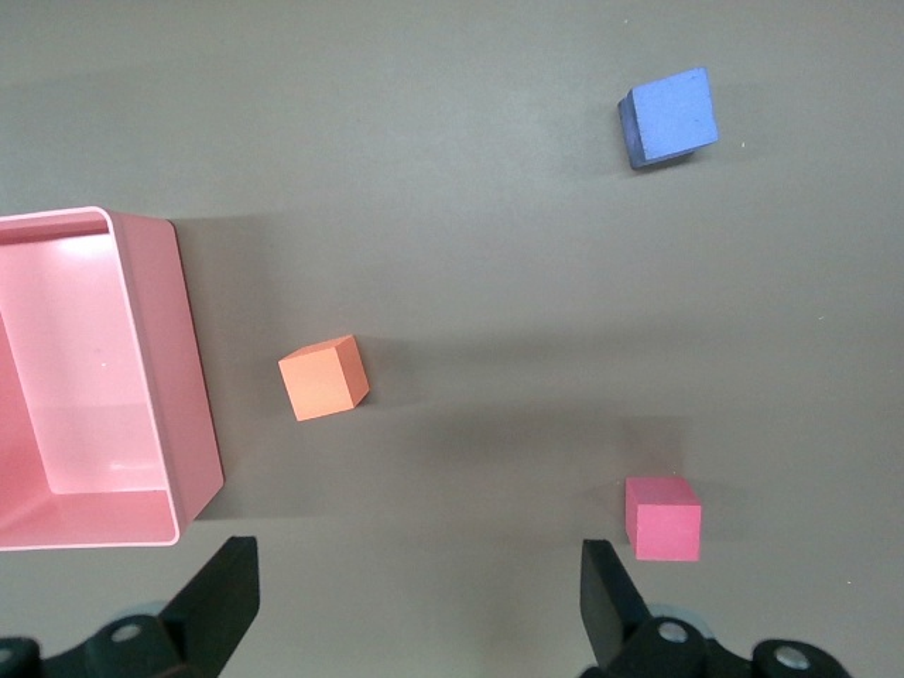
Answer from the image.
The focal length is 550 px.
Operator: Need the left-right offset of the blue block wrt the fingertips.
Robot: Right 7.1 in.
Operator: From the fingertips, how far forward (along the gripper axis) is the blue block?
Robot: ~11.8 in.
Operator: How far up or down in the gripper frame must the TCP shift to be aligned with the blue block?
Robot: Up 8.9 in.
